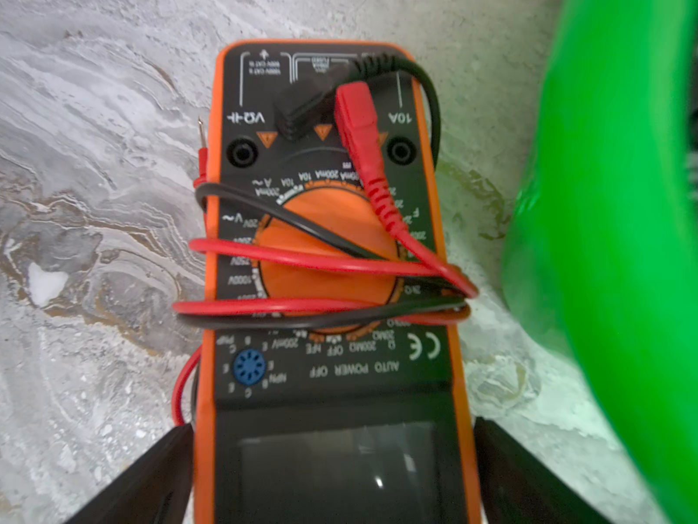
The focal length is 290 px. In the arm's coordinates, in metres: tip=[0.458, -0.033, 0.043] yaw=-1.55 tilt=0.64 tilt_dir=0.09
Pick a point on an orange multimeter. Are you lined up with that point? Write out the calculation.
Orange multimeter: pixel (333, 421)
Spot straight below the gripper: (333, 434)
Gap right in the image ~ 0.000 m
Gap up in the image ~ 0.008 m
Image right, in the arm's axes = (cos(yaw), sin(yaw)) = (cos(-1.55), sin(-1.55)) = (0.021, -1.000)
Image up, in the arm's axes = (-sin(yaw), cos(yaw)) = (1.000, 0.021)
Move = gap right * image right + gap up * image up = 0.000 * (0.021, -1.000) + 0.008 * (1.000, 0.021) = (0.008, 0.000) m
Target = tip + move = (0.458, -0.033) + (0.008, 0.000) = (0.466, -0.033) m
Length of the move = sqrt(0.008**2 + 0.000**2) = 0.008 m
Lined up (within 0.02 m)? 0.008 < 0.02, so yes
